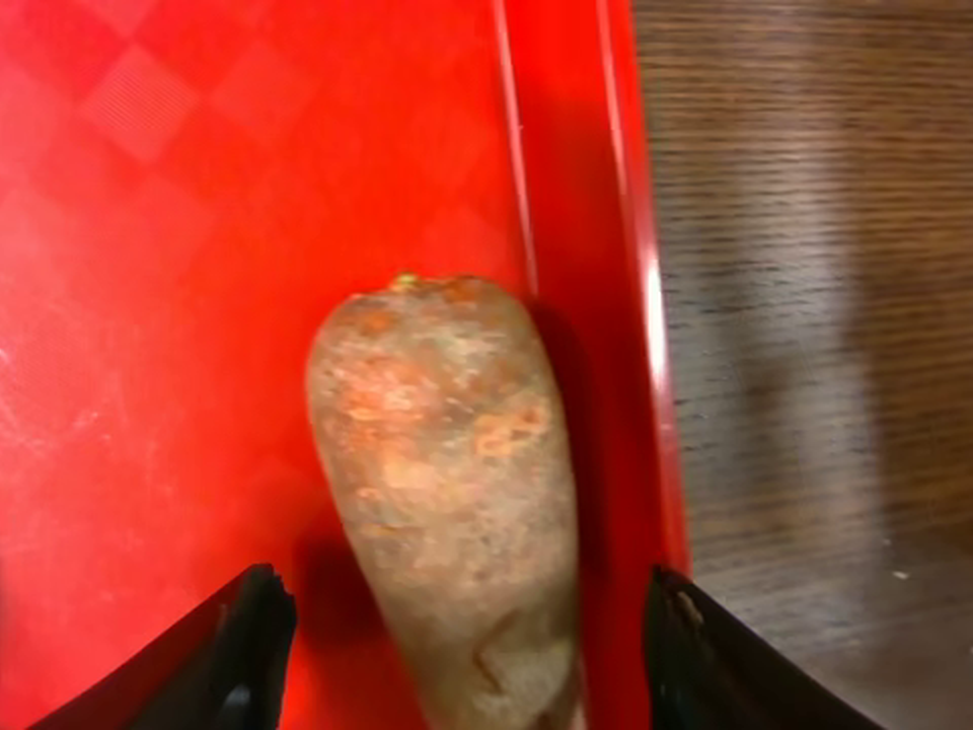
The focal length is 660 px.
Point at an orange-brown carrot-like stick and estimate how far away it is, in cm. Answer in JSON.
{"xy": [448, 487], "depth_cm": 7.4}
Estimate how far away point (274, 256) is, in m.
0.098
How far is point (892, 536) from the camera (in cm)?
13.7
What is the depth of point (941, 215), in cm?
13.4
